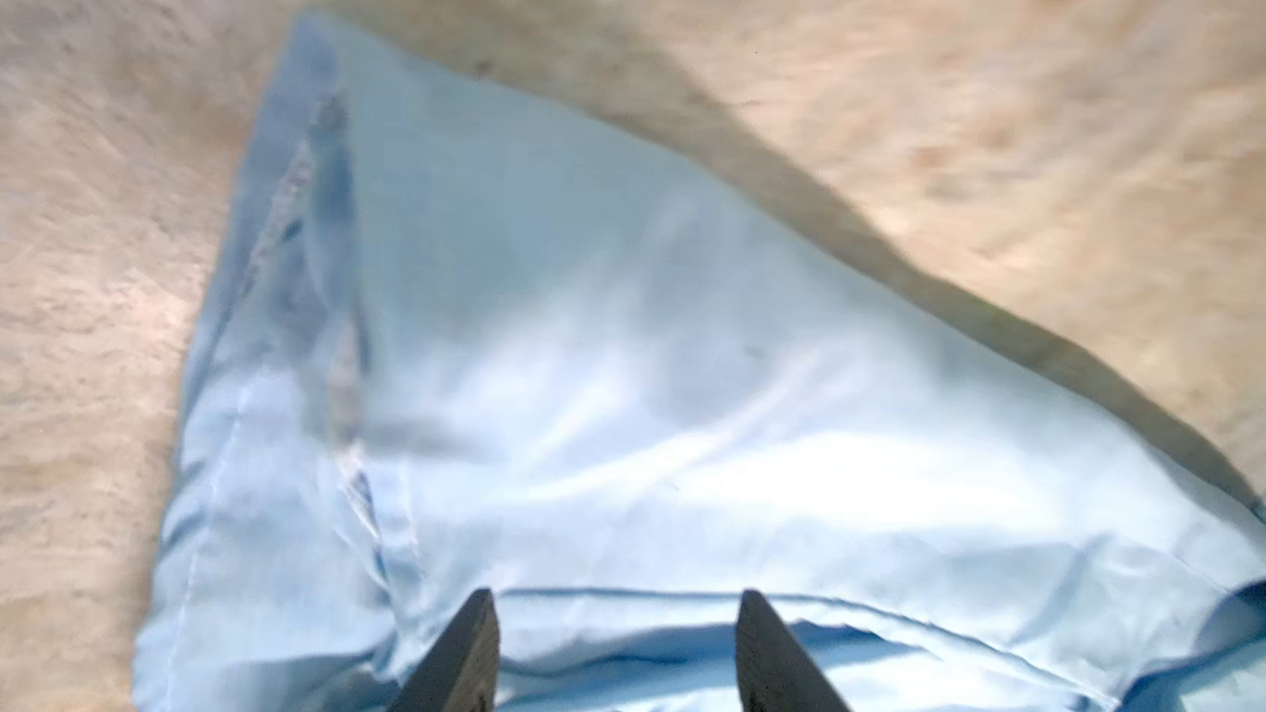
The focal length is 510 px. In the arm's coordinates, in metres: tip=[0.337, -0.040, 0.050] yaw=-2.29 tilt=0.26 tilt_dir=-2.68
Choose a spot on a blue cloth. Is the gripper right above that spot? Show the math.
Blue cloth: at (845, 446)
Where the gripper would land: (579, 481)
Offset right in the picture ≈ 0.070 m
Offset up in the picture ≈ -0.004 m
Picture right, in the arm's axes = (cos(yaw), sin(yaw)) = (cos(-2.29), sin(-2.29)) = (-0.659, -0.752)
Picture up, in the arm's axes = (-sin(yaw), cos(yaw)) = (0.752, -0.659)
Move = offset right × picture right + offset up × picture up = 0.070 × (-0.659, -0.752) + (-0.004) × (0.752, -0.659) = (-0.049, -0.050) m
New position = tip + move = (0.337, -0.040) + (-0.049, -0.050) = (0.288, -0.090) m
Length of the move = √((-0.049)² + (-0.050)²) = 0.070 m
Lined up (within 0.02 m)? 0.070 ≥ 0.02, so no
